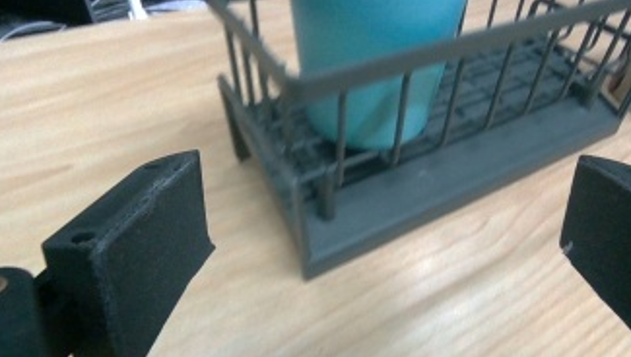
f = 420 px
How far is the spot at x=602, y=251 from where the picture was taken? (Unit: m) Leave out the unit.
0.081

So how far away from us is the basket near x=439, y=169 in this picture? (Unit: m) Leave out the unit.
0.217

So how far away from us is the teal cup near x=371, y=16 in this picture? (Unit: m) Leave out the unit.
0.137

